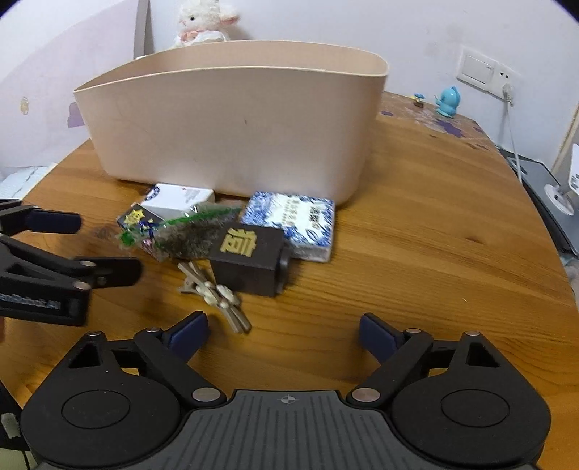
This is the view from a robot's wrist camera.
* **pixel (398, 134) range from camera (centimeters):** 33.2
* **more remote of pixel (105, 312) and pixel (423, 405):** pixel (105, 312)
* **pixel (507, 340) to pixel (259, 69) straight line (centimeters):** 23.9
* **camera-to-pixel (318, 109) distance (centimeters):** 14.0
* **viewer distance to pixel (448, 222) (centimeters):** 21.5
